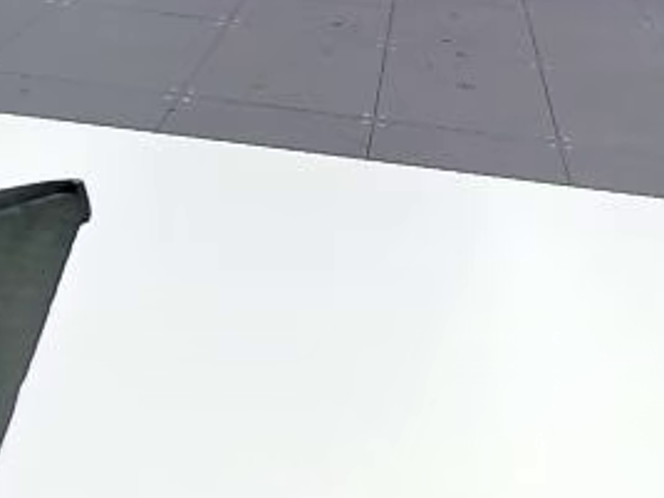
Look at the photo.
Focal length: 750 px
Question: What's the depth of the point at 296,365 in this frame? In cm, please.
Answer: 30.4cm.

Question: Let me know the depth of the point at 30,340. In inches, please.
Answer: 3.9in.

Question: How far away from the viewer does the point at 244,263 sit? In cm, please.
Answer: 34.7cm.

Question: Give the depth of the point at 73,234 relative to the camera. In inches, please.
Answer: 4.1in.

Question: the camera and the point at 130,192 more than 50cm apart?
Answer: No.

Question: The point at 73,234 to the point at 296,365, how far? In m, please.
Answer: 0.205m.

